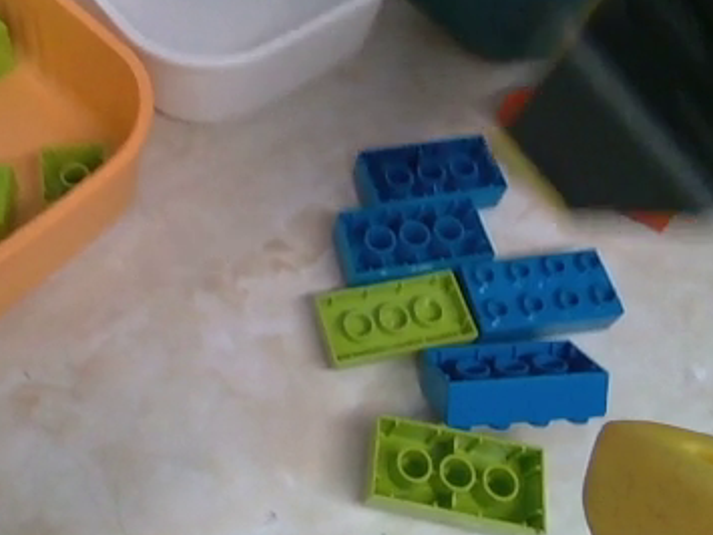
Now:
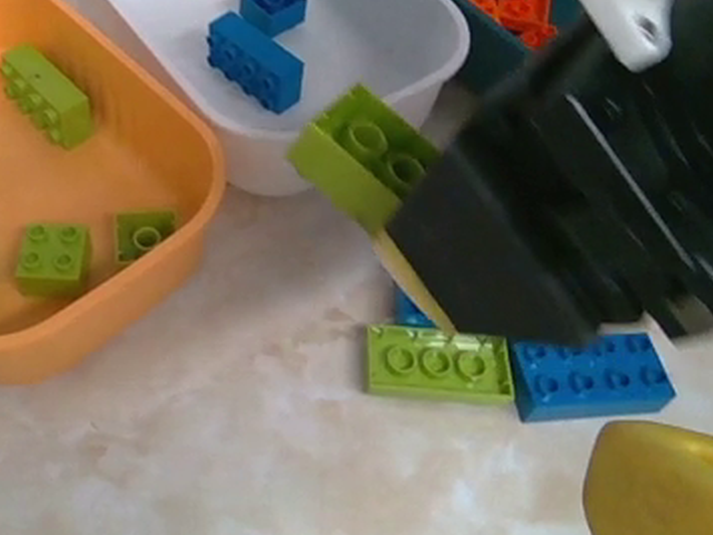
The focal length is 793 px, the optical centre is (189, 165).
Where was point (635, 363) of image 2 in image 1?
[584, 281]
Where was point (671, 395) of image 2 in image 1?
[620, 311]
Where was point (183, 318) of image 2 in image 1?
[117, 257]
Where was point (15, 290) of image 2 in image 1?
out of view
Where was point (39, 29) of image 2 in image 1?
out of view
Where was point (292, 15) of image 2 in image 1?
out of view
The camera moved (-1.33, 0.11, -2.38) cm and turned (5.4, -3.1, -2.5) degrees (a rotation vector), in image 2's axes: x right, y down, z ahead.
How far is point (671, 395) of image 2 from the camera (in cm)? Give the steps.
Match in image 1: (620, 311)
Lens distortion: too large to triangulate
Estimated depth ≈ 34.0 cm
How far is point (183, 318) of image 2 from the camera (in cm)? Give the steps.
Match in image 1: (117, 257)
Lens distortion: small
With the camera's turn undone = (117, 257) rotated by (-5.4, 3.1, 2.5) degrees = (154, 331)
Shift in x = 154 - 183 = -29 px
Pixels from centre = 154 - 189 = -35 px
Depth = (focal length * move right - pixels from centre * move ahead) / shift = (793 * (-1.33) - (-35) * (-2.38)) / (-29) = (-1054.69 - 83.3) / (-29) = -1137.99 / (-29) = 39.2 cm
